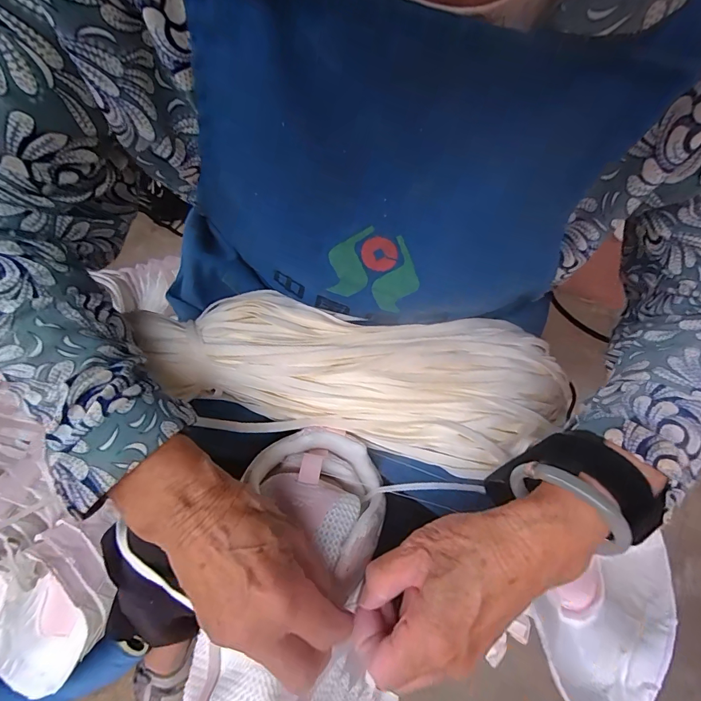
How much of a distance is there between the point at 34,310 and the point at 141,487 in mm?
110

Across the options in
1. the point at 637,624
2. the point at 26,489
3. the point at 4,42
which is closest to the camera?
the point at 4,42

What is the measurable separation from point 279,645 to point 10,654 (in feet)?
1.946

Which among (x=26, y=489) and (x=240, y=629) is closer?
(x=240, y=629)

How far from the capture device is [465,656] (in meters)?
0.185

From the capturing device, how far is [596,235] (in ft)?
0.826

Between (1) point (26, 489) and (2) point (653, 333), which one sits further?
(1) point (26, 489)

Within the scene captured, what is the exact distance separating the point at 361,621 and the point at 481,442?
0.492 feet

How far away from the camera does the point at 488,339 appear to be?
1.111ft

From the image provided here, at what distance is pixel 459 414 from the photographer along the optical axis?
0.307 metres

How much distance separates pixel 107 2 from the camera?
18.2 centimetres

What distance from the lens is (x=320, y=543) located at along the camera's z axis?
268 millimetres

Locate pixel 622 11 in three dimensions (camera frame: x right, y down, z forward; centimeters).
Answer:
(9.4, -11.6, 14.3)

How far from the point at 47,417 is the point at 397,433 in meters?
0.225

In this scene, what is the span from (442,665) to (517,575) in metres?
0.058

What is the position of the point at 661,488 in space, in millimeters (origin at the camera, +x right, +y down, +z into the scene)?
(172, 77, 211)

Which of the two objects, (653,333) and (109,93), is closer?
(109,93)

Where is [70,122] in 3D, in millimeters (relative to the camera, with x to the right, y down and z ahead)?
(-142, -114, 210)

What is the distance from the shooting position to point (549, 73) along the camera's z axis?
16.9 centimetres

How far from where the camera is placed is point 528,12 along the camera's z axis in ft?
0.520

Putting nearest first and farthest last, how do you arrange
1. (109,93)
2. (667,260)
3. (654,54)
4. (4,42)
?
1. (654,54)
2. (4,42)
3. (109,93)
4. (667,260)

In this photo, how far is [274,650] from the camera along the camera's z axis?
197 millimetres

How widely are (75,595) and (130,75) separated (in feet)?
1.845
